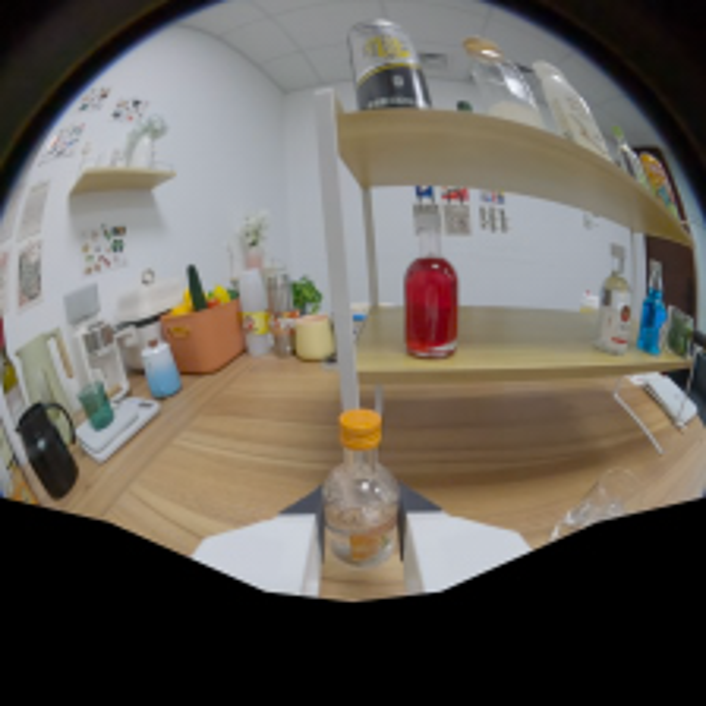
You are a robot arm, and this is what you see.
Between the white post at (332, 237) and the orange tub at (203, 335), the greater distance from the camera belongs to the orange tub.
Looking at the wooden counter at (237, 458) and the wooden shelf at (521, 364), what sits nearer the lens is the wooden shelf.
Comparing the red bottle at (430, 307) with pixel (250, 288), the object at greater depth is pixel (250, 288).
As for pixel (313, 464) and pixel (310, 360), the farther away is pixel (310, 360).
